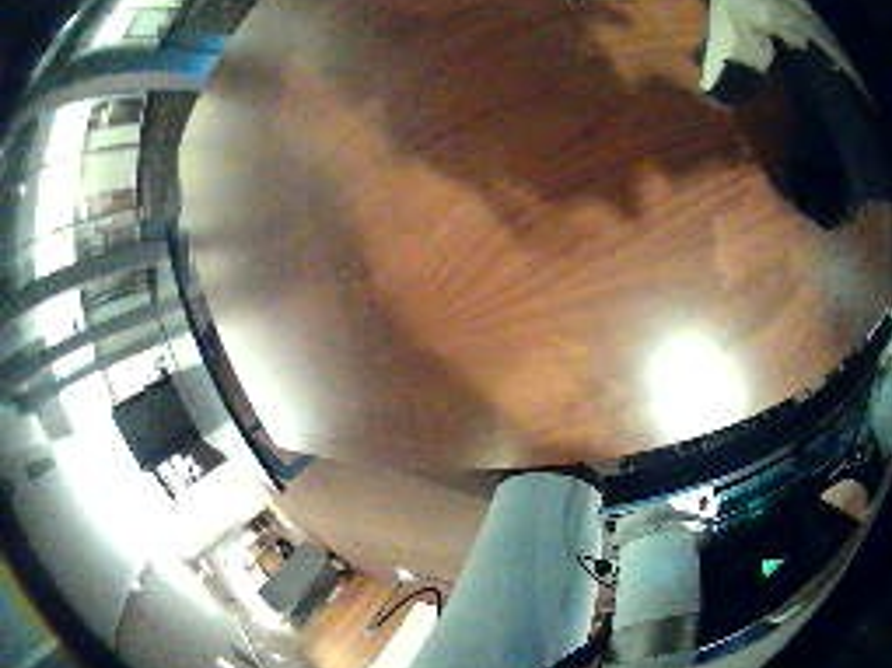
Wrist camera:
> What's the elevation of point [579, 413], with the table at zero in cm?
~0.0 centimeters
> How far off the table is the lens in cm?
~13.7 centimeters
